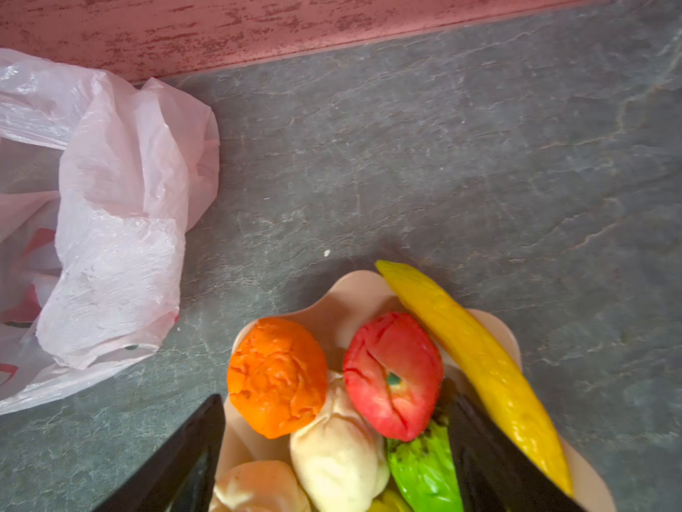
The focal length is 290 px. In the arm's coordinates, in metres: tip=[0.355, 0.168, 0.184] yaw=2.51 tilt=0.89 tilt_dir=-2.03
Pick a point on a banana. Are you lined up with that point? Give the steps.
Banana: at (481, 364)
Going straight down, the gripper lands at: (358, 397)
Error right in the image ≈ 0.073 m
Error up in the image ≈ 0.016 m
Image right, in the arm's axes = (cos(yaw), sin(yaw)) = (cos(2.51), sin(2.51)) = (-0.807, 0.590)
Image up, in the arm's axes = (-sin(yaw), cos(yaw)) = (-0.590, -0.807)
Move = error right × image right + error up × image up = 0.073 × (-0.807, 0.590) + 0.016 × (-0.590, -0.807) = (-0.068, 0.030) m
Goal = tip + move = (0.355, 0.168) + (-0.068, 0.030) = (0.287, 0.198) m
Distance to move = √((-0.068)² + 0.030²) = 0.074 m
Lined up (within 0.02 m)? 0.074 ≥ 0.02, so no
